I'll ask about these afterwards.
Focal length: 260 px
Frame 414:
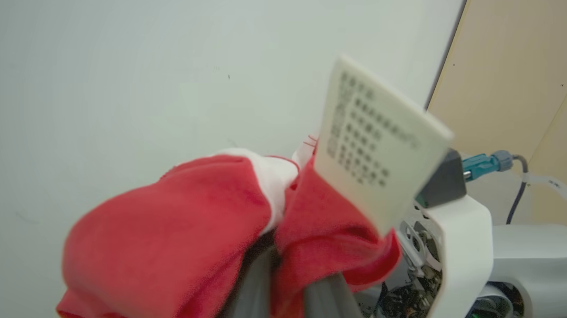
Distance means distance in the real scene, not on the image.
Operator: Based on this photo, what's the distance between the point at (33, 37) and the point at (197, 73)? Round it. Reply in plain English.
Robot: 26 cm
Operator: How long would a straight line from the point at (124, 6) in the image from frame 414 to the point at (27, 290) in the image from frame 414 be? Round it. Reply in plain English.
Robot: About 55 cm, straight-line.
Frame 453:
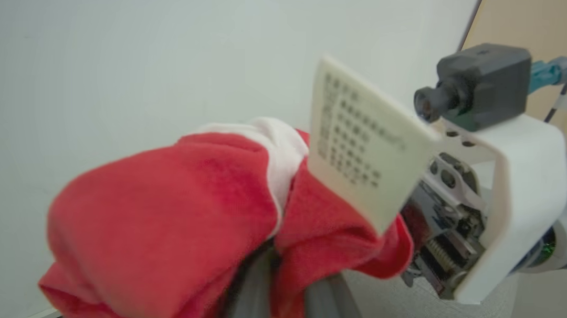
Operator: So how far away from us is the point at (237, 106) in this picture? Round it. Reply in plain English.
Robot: Approximately 64 cm.
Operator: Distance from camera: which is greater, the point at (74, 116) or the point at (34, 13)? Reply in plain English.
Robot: The point at (74, 116), by depth.
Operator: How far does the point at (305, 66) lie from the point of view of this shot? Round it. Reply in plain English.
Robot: Somewhere near 74 cm.
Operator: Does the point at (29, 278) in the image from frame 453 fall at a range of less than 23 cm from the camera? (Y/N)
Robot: N
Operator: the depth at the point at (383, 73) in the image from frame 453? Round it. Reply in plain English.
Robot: 103 cm, roughly.
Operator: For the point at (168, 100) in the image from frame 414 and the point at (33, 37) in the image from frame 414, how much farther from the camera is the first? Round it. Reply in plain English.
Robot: The gap is 17 cm.
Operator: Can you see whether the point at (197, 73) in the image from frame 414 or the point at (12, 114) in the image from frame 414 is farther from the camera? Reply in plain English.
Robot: The point at (197, 73) in the image from frame 414 is further away.
